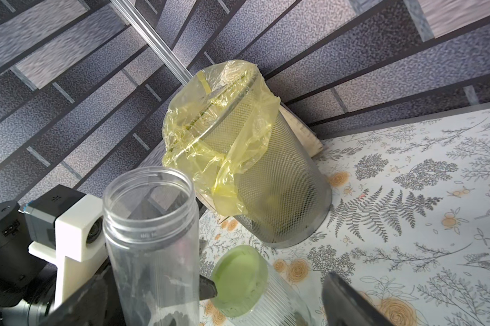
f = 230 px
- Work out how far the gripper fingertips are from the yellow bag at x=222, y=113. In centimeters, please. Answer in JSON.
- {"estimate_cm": 26.6}
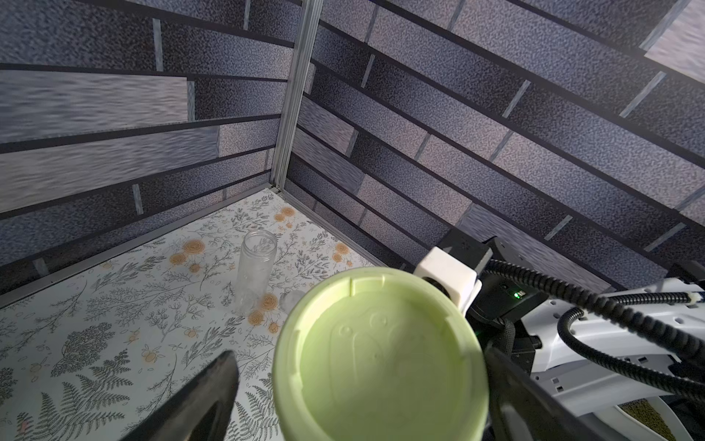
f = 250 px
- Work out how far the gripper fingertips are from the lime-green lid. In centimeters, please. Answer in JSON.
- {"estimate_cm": 0.9}
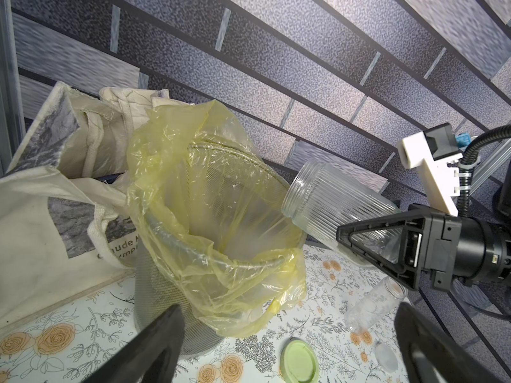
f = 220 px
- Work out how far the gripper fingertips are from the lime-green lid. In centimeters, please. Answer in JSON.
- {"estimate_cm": 43.8}
